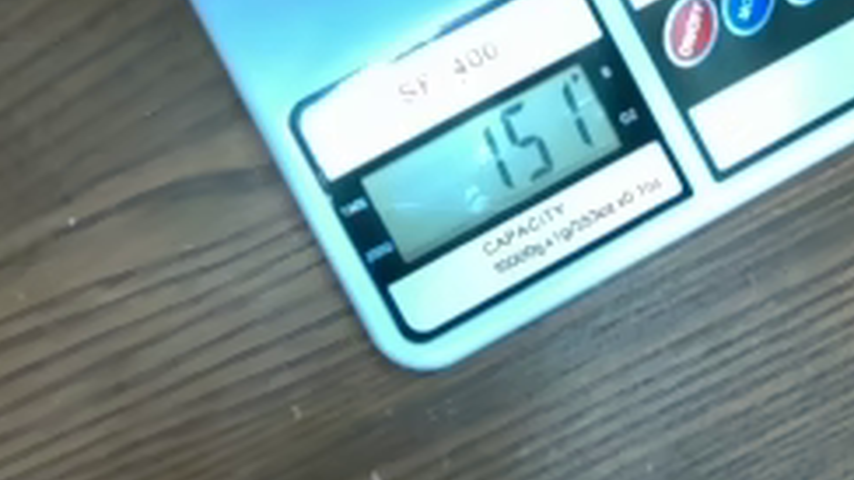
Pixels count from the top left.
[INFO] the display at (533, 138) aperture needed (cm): 2.0
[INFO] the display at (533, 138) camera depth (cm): 23.8
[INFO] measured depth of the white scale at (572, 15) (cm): 23.7
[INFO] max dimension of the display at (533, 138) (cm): 5.1
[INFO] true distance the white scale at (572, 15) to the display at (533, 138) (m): 0.027
